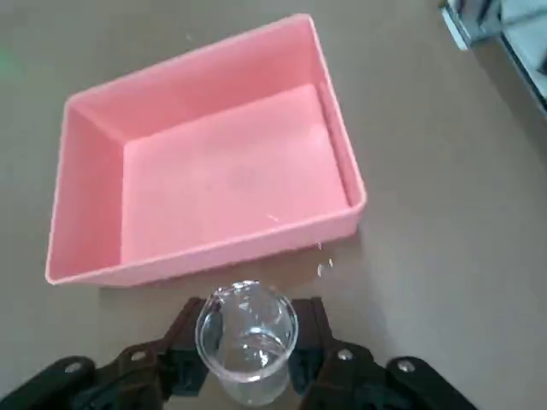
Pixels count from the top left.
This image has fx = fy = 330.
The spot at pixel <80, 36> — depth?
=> 638mm.
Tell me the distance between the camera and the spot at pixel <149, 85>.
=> 411mm.
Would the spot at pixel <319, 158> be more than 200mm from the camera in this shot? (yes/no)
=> Yes.
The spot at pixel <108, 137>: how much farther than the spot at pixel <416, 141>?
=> 81mm.
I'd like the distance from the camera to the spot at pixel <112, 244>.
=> 422mm.
